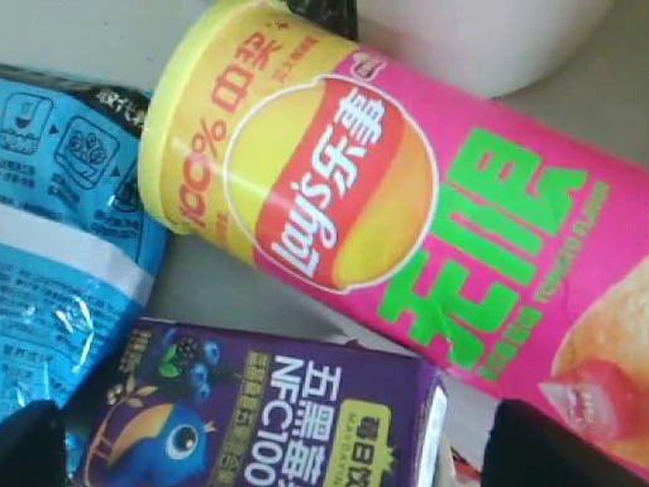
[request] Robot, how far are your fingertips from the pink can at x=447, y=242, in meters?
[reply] The pink can at x=447, y=242 is 0.055m away.
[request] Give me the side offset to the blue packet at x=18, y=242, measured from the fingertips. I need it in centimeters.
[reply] 7.0cm left or so.
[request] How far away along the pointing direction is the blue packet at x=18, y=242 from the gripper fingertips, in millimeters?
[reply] Roughly 63mm ahead of the tips.
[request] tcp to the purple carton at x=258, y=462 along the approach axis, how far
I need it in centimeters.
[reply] Still 2.1cm.
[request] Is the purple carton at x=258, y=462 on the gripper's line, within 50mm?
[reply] Yes.
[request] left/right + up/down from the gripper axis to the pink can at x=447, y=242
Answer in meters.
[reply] Shift 0.036m right and 0.033m up.
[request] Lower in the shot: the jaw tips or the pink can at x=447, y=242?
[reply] The jaw tips are lower in the shot.
